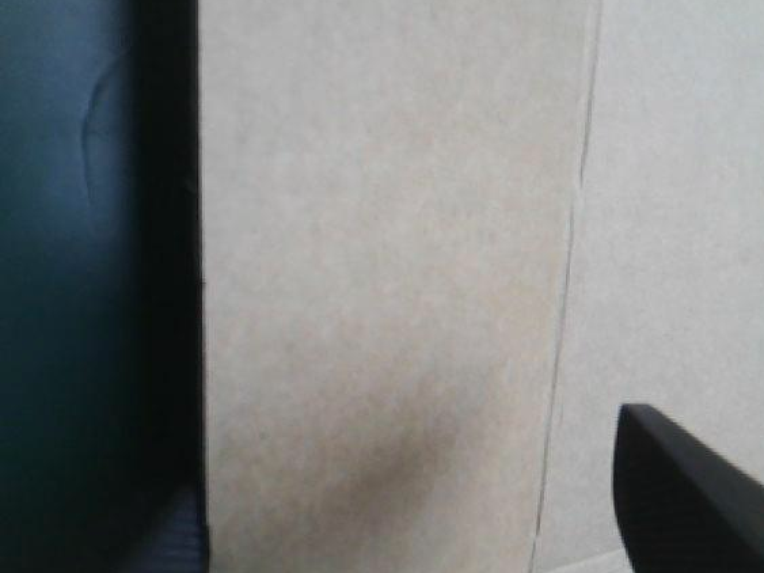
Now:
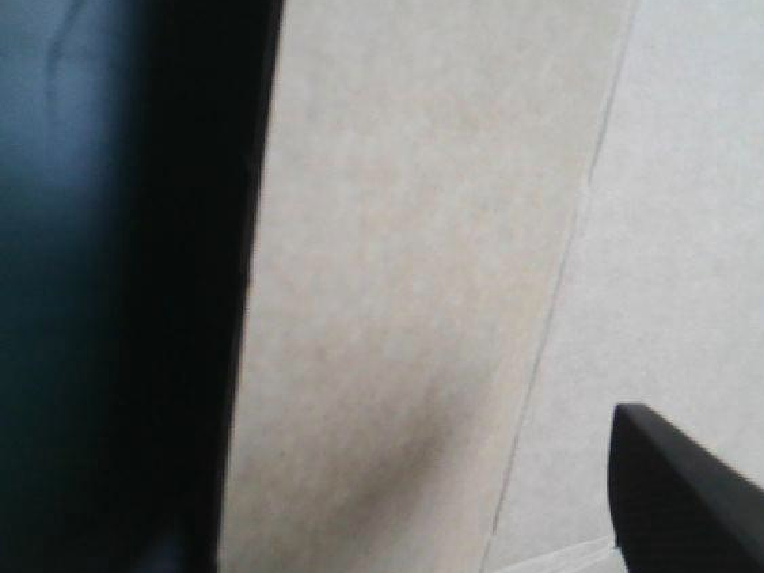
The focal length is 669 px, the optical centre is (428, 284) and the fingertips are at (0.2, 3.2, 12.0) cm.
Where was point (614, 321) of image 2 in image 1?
[634, 316]
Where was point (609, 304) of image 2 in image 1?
[627, 300]
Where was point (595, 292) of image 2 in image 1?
[608, 289]
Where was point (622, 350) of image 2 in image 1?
[649, 346]
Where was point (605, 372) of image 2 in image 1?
[635, 369]
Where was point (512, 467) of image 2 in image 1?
[547, 467]
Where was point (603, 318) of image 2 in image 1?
[622, 314]
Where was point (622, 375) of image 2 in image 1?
[654, 371]
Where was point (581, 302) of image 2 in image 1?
[594, 299]
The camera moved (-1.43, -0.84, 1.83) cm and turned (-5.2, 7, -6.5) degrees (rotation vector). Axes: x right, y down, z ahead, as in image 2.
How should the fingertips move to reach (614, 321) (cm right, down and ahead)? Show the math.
In image 1: (634, 316)
Lens distortion: small
With the camera's turn undone = (634, 316) rotated by (5.2, -7, 6.5) degrees = (546, 273)
Shift in x = 546 − 614 = -68 px
Pixels from centre = 546 − 428 = 118 px
Depth = (focal length × move right − pixels from centre × move ahead) / shift = (669 × (-1.43) − 118 × 1.83) / (-68) = (-956.67 − 215.94) / (-68) = -1172.61 / (-68) = 17.2 cm
Right of the camera = (x − centre x) × depth / focal length = (614 − 428) × 17.2 / 669 = 4.8 cm
Down from the camera = (y − centre y) × depth / focal length = (321 − 284) × 17.2 / 669 = 1.0 cm
From the fingertips = (right, down, depth) − fingertips = (4.8, 1.0, 17.2) − (0.2, 3.2, 12.0) = (4.6, -2.2, 5.2) cm
Is that point where the fingertips would close? no
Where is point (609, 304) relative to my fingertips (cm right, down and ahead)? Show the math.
In image 1: (627, 300)
Lens distortion: small
With the camera's turn undone = (627, 300) rotated by (5.2, -7, 6.5) degrees = (541, 257)
Shift in x = 541 − 609 = -68 px
Pixels from centre = 541 − 428 = 113 px
Depth = (focal length × move right − pixels from centre × move ahead) / shift = (669 × (-1.43) − 113 × 1.83) / (-68) = (-956.67 − 206.79) / (-68) = -1163.46 / (-68) = 17.1 cm
Right of the camera = (x − centre x) × depth / focal length = (609 − 428) × 17.1 / 669 = 4.6 cm
Down from the camera = (y − centre y) × depth / focal length = (304 − 284) × 17.1 / 669 = 0.5 cm
From the fingertips = (right, down, depth) − fingertips = (4.6, 0.5, 17.1) − (0.2, 3.2, 12.0) = (4.4, -2.7, 5.1) cm
Is that point where the fingertips would close? no
